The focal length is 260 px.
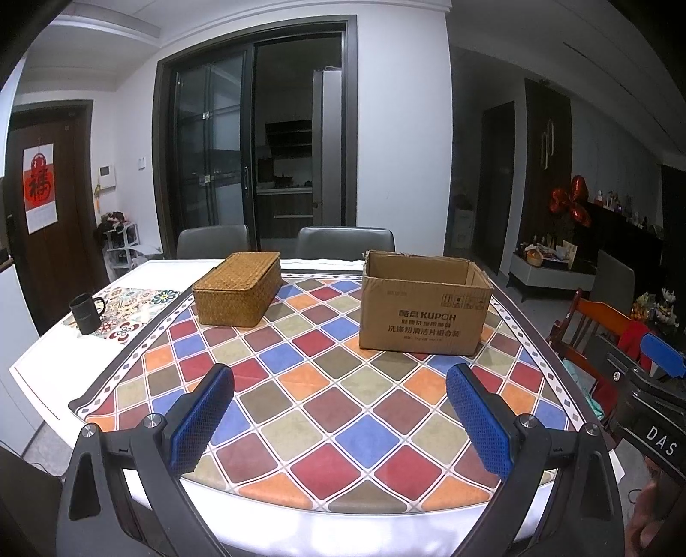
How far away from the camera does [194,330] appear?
1.767ft

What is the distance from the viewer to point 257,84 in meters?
2.711

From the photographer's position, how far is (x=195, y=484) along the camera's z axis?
22.9cm

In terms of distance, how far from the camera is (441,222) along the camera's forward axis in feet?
5.172

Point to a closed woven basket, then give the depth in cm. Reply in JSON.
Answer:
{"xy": [237, 294], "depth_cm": 52.5}

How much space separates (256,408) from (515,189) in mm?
3013

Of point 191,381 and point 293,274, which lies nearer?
point 191,381

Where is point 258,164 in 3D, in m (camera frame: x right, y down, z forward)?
(-1.229, -1.927, 3.538)

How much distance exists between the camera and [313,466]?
0.278 meters

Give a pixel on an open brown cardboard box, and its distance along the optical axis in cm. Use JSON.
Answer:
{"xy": [423, 313], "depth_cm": 43.8}

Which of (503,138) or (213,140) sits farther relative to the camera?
(503,138)

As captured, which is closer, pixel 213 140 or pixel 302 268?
pixel 302 268

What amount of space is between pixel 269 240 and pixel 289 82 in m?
2.330

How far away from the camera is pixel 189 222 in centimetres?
182.5

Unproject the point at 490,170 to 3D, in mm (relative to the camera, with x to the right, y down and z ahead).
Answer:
(1995, -1606, 2817)

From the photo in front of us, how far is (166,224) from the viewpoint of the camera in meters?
1.754

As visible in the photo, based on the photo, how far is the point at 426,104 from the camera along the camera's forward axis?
1246 mm

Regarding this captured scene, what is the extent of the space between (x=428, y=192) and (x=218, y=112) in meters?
1.569

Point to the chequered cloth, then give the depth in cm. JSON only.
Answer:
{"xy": [326, 385], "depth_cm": 41.3}

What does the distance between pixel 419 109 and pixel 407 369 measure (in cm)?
153.2

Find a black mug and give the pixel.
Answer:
(85,313)
